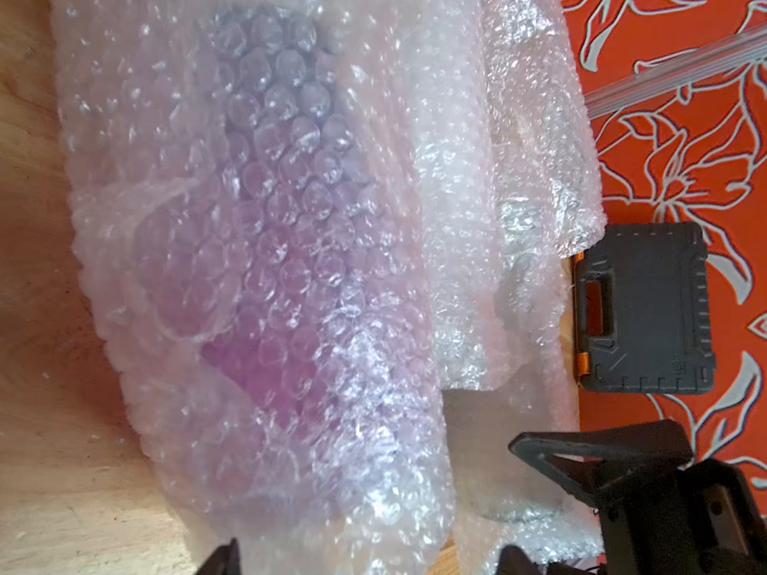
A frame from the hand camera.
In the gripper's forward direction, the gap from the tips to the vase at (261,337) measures 0.042 m.
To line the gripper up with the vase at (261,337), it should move 0.031 m to the left and 0.035 m up.
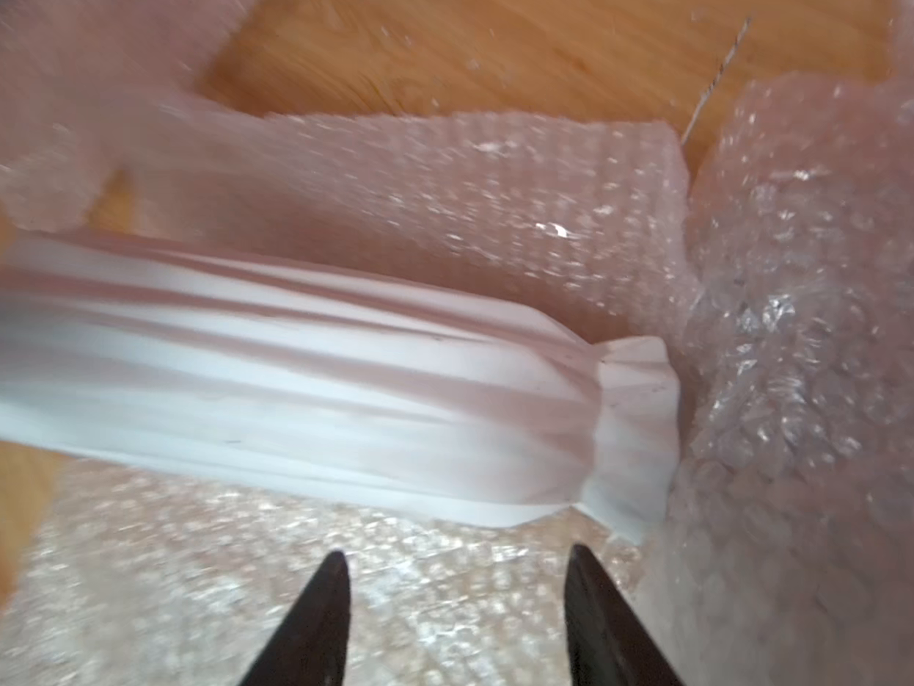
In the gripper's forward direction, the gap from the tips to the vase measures 0.069 m.
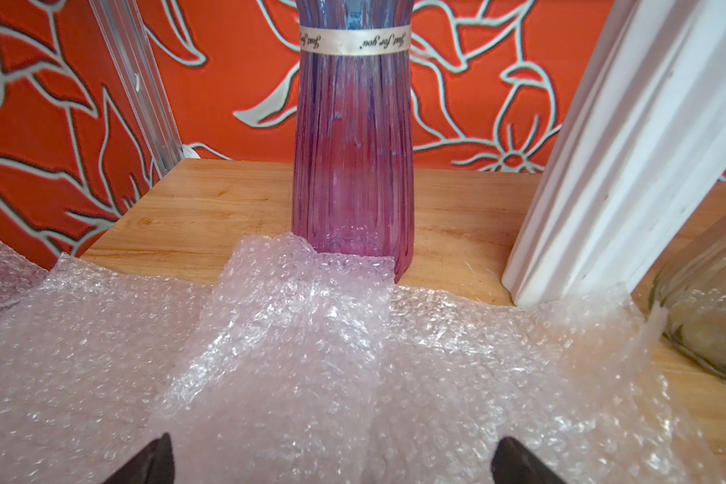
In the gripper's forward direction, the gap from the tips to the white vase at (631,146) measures 0.109 m.
